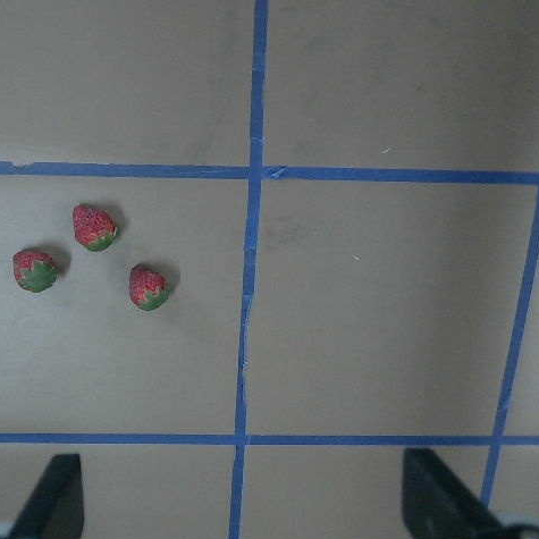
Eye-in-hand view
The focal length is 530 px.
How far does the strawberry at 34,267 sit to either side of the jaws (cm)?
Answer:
left: 14
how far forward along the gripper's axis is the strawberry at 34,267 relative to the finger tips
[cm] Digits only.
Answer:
24
